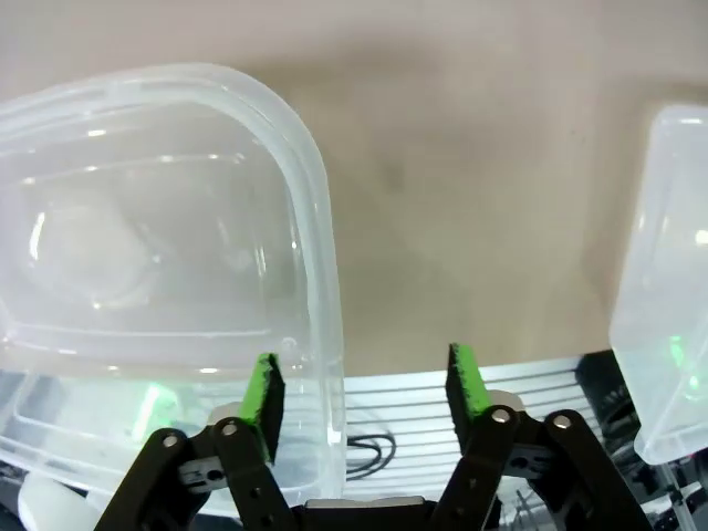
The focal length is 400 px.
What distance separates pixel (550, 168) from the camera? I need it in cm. 18.3 cm
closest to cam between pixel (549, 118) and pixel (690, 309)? Pixel (549, 118)
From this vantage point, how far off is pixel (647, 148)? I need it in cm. 17.3 cm
